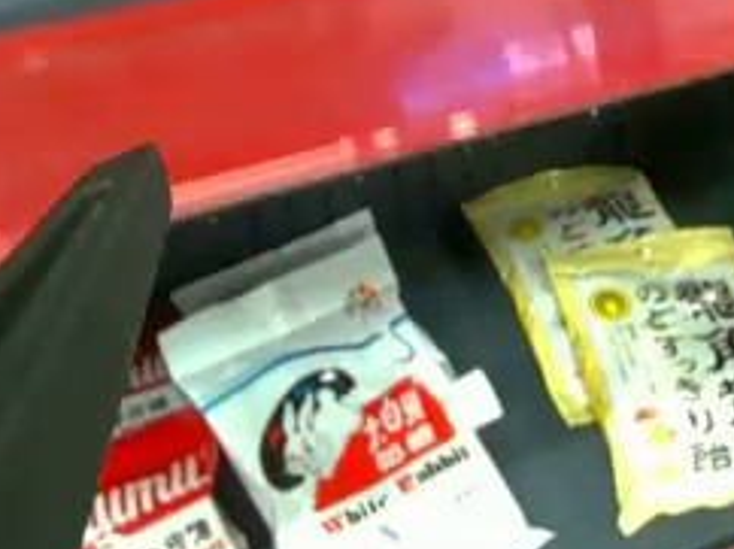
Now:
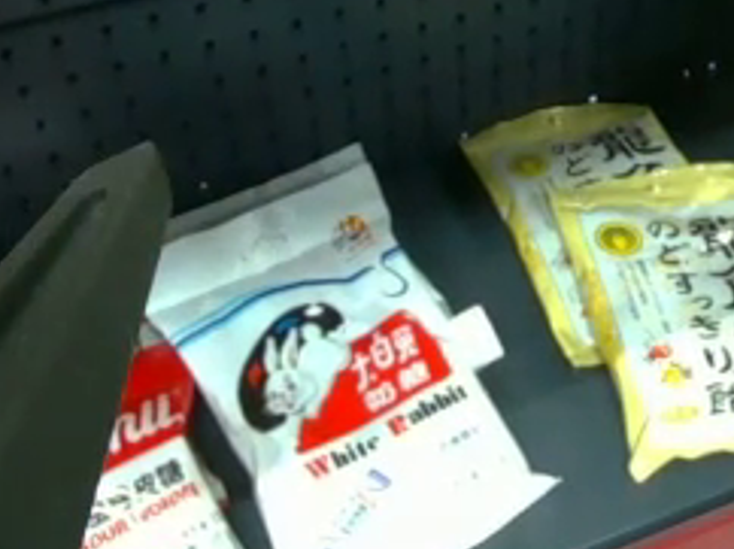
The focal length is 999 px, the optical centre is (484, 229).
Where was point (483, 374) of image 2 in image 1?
[484, 433]
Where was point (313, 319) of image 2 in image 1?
[328, 385]
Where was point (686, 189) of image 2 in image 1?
[674, 253]
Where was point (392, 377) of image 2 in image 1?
[401, 439]
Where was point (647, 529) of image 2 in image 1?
out of view
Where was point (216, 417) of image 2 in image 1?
[240, 476]
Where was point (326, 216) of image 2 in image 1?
[338, 285]
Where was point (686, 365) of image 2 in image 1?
[671, 426]
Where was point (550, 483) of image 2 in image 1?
[545, 537]
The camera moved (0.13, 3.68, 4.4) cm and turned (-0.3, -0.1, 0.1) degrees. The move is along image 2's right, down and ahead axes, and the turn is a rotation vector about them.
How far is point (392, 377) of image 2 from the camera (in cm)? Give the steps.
Same point in image 1: (401, 439)
Lens distortion: small
With the camera's turn undone = (401, 439) rotated by (0.3, 0.1, -0.1) degrees = (403, 434)
Shift in y = 434 - 377 = 57 px
Pixels from centre = 434 - 229 = 205 px
Depth = (focal length * move down - pixels from centre * move ahead) / shift = (999 * 3.68 - 205 * 4.4) / 57 = (3676.32 - 902) / 57 = 2774.32 / 57 = 48.7 cm
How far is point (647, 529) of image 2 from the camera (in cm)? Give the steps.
Same point in image 1: out of view, so can't triangulate
Estimated depth ~ 49.1 cm
